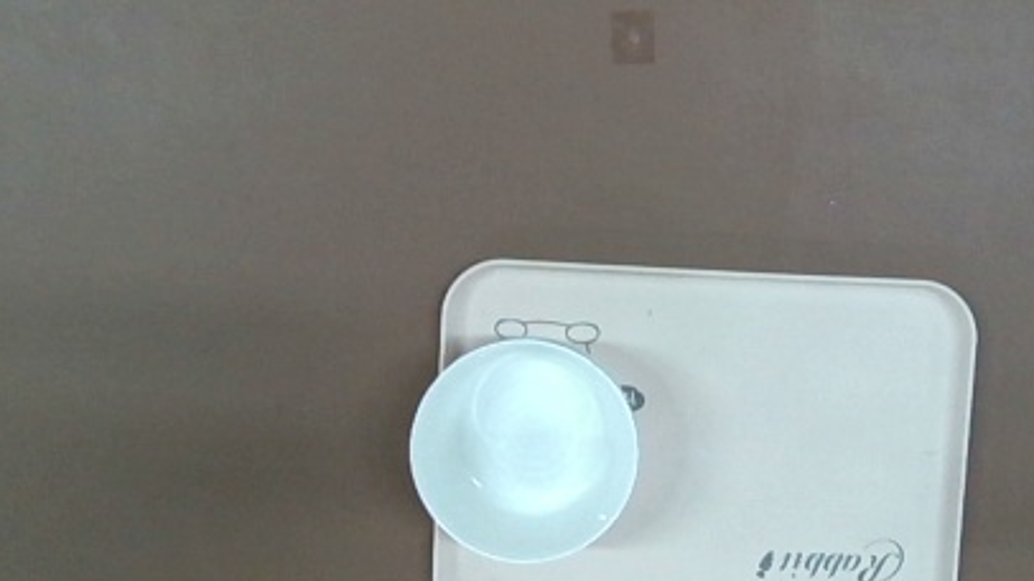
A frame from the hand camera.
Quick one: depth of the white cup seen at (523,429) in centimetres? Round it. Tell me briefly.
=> Around 55 centimetres.
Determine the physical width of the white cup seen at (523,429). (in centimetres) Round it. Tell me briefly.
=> About 12 centimetres, judging by the image.
